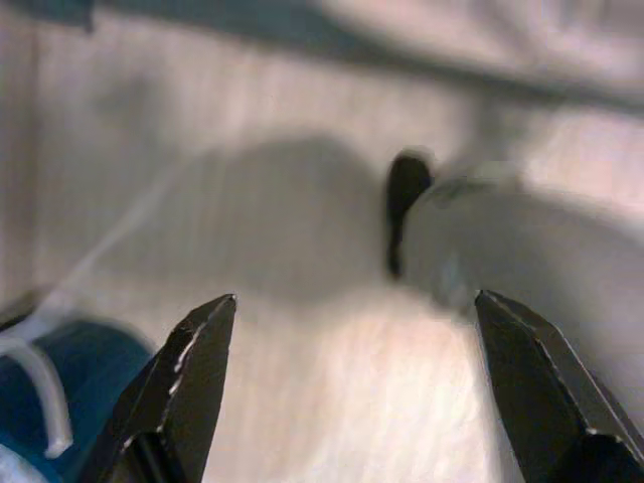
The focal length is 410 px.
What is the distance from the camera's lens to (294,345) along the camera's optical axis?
69.8 cm

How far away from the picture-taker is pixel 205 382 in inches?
3.47

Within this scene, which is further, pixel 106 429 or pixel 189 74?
pixel 189 74

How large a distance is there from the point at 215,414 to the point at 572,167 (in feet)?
1.997

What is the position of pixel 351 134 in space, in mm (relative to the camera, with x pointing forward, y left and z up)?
(581, -37, 150)

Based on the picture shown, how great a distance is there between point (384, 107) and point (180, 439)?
549 millimetres

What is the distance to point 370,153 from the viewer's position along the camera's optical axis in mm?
585

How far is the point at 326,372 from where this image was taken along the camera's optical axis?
2.316 ft

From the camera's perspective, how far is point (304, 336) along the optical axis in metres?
0.691

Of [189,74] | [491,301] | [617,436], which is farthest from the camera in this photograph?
[189,74]

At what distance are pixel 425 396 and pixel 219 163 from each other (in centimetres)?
50.8

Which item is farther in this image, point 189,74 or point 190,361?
point 189,74

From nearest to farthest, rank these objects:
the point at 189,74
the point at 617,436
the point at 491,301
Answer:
the point at 617,436 → the point at 491,301 → the point at 189,74

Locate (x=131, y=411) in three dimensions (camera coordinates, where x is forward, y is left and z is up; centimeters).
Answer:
(6.9, 3.3, -2.9)

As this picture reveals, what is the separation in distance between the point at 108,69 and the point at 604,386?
0.683 meters

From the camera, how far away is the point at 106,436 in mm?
66

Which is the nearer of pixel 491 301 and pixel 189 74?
pixel 491 301

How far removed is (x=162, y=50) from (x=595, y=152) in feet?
2.008

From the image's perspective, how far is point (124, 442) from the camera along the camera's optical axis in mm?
64

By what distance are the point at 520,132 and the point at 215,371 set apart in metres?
0.562

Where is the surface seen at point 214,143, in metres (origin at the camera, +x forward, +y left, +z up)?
(0.595, 0.160, 0.141)

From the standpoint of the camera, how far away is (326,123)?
1.899ft

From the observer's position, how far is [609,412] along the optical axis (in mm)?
68
